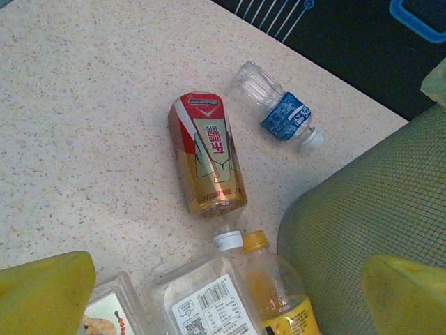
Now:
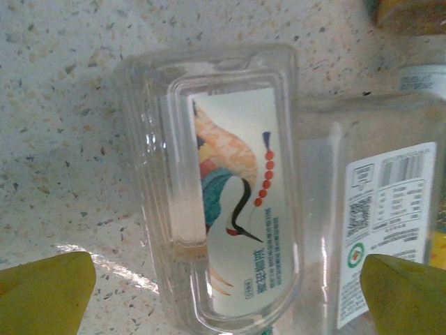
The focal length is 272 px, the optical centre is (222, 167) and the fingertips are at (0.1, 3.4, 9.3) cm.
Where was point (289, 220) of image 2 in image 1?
out of view
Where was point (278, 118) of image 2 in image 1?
[121, 303]
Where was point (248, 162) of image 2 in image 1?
[110, 327]
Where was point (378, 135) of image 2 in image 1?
[186, 286]
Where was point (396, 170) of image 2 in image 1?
[210, 296]
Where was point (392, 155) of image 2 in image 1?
[202, 290]
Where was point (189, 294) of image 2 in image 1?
out of view
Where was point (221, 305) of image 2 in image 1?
out of view
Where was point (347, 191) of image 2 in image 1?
[178, 320]
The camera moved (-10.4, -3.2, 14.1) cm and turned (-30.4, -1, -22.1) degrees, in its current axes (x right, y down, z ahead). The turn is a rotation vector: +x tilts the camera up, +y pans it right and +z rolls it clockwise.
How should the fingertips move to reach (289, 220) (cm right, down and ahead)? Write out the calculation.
Same point in image 1: out of view, so can't triangulate
Depth ≈ 9.5 cm
Right of the camera = (x - centre x) * depth / focal length = (289 - 222) * 9.5 / 272 = 2.3 cm
Down from the camera = (y - centre y) * depth / focal length = (220 - 167) * 9.5 / 272 = 1.9 cm
Offset = (right, down, depth) - fingertips = (2.3, 1.9, 9.5) - (0.1, 3.4, 9.3) = (2.2, -1.5, 0.2) cm
Between the fingers? maybe
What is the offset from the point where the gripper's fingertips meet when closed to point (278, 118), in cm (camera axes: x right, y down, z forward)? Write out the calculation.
Same point in image 1: (121, 303)
Lens distortion: small
Without the rotation = (121, 303) rotated by (30.4, 1, 22.1) degrees = (120, 110)
Disparity in x = 120 - 278 = -158 px
Pixels from centre = 120 - 222 = -102 px
Depth = (focal length * move right - pixels from centre * move ahead) / disparity = (272 * (-10.4) - (-102) * 14.1) / (-158) = (-2828.8 - (-1438.2)) / (-158) = -1390.6 / (-158) = 8.8 cm
Right of the camera = (x - centre x) * depth / focal length = (278 - 222) * 8.8 / 272 = 1.8 cm
Down from the camera = (y - centre y) * depth / focal length = (118 - 167) * 8.8 / 272 = -1.6 cm
Offset = (right, down, depth) - fingertips = (1.8, -1.6, 8.8) - (0.1, 3.4, 9.3) = (1.7, -5.0, -0.5) cm
Between the fingers? no
